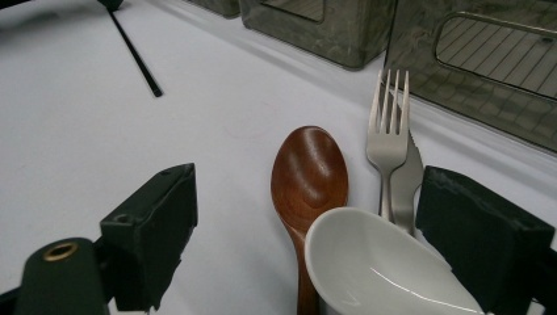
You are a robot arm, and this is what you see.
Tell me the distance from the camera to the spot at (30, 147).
21.1 centimetres
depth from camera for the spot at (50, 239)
15.7 centimetres
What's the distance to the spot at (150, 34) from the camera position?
31.4 centimetres
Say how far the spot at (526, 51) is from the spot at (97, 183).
32.9 centimetres
